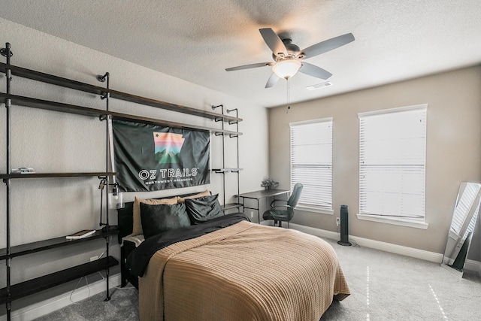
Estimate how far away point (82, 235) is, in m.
2.301
